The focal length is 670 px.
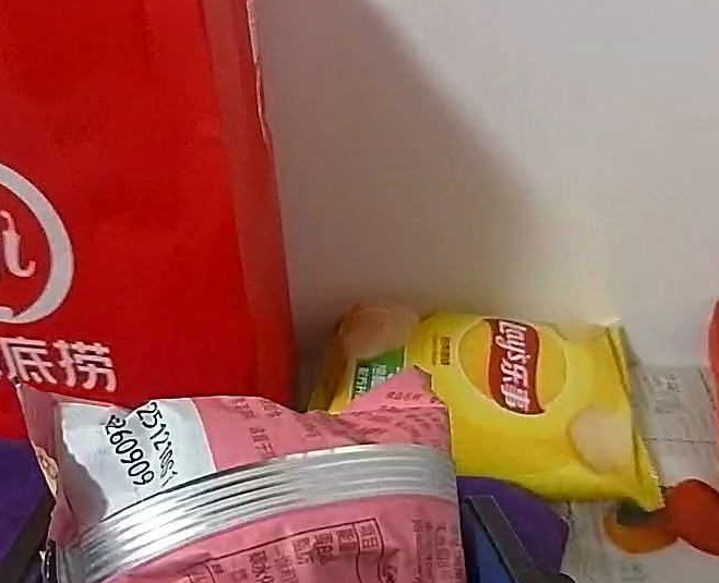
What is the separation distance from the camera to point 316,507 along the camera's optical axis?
0.087m

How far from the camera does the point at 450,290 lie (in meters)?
0.389

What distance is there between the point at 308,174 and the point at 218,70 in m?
0.145

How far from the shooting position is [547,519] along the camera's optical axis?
0.288 m

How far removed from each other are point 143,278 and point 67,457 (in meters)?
0.169

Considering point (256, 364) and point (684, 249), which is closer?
point (256, 364)

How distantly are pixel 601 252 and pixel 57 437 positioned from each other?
342mm

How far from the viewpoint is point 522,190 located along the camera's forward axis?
0.354m

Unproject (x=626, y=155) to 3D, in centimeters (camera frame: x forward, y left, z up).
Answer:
(34.0, -14.6, 7.4)

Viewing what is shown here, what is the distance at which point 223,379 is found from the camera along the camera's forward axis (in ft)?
0.913

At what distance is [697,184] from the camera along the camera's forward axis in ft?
1.142

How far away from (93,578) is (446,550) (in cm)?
5.0

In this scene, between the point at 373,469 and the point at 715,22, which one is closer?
the point at 373,469

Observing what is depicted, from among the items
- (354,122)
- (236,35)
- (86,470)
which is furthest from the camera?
(354,122)

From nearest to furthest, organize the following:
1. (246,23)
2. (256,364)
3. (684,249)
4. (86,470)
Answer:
(86,470) < (246,23) < (256,364) < (684,249)

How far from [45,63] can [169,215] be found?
7.0cm

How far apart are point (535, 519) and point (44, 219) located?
0.244 metres

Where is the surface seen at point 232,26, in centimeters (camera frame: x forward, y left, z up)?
(22.8, 4.4, 9.7)

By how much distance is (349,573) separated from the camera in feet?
0.278

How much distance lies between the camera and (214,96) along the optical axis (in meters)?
0.202

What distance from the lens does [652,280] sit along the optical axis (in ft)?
1.263

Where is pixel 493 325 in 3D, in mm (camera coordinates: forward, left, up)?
(369, -75, -18)
